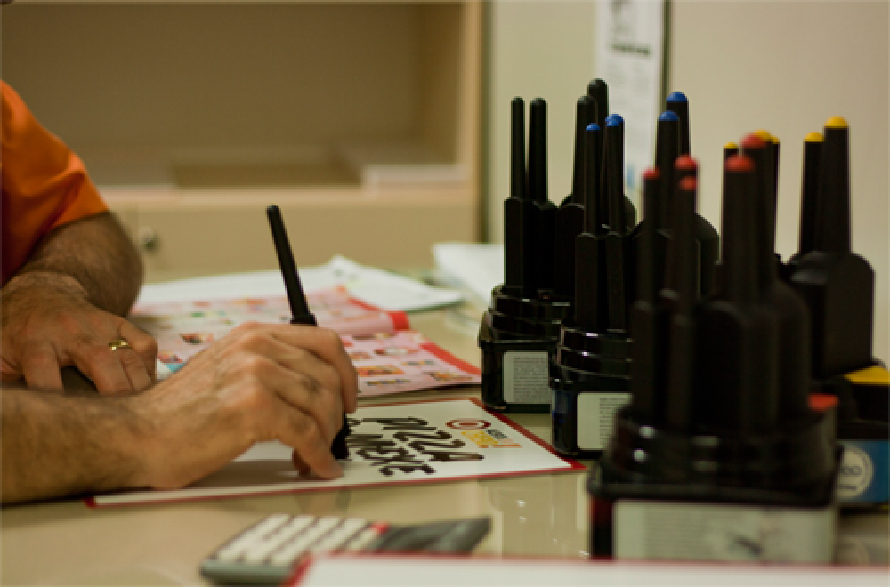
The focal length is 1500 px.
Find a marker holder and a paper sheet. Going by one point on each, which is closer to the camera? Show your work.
Marker holder: at (716, 495), depth ≈ 66.9 cm
Paper sheet: at (383, 456), depth ≈ 88.1 cm
Compare the depths: 66.9 < 88.1
Closer: marker holder
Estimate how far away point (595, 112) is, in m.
0.932
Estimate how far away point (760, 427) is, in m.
0.682
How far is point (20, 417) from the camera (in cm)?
81.7
